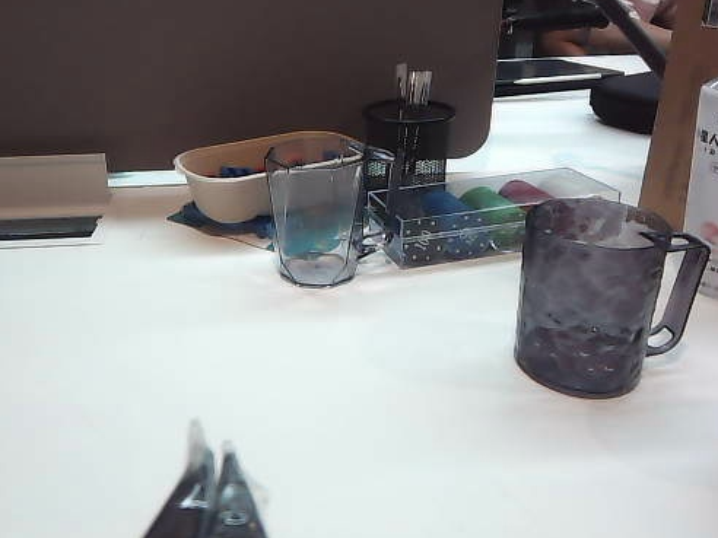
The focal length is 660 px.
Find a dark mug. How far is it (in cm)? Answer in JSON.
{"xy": [588, 295], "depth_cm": 36.9}
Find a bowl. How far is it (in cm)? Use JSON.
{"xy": [241, 178], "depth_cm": 58.3}
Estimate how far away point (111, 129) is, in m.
0.714
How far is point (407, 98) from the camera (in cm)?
68.4
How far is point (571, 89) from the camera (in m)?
1.137
